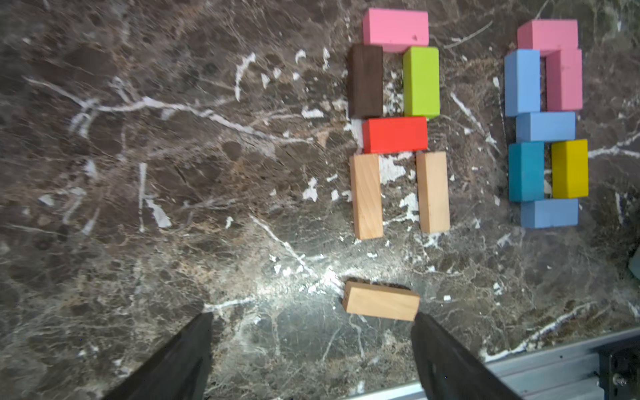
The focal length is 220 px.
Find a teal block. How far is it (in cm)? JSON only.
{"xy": [525, 153], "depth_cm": 23.9}
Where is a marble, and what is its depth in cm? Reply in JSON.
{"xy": [178, 135], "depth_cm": 19.6}
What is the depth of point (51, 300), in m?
0.18
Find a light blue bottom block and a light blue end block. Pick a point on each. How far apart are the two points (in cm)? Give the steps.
Light blue bottom block: pixel (547, 213), depth: about 24.7 cm
Light blue end block: pixel (523, 60), depth: about 23.4 cm
Difference across the image: about 15.5 cm
Depth difference = 24.7 - 23.4 = 1.3 cm
Total distance = sqrt(difference across the image^2 + depth difference^2) = sqrt(15.5^2 + 1.3^2) = 15.6 cm
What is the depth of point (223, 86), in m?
0.20
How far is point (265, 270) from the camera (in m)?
0.21
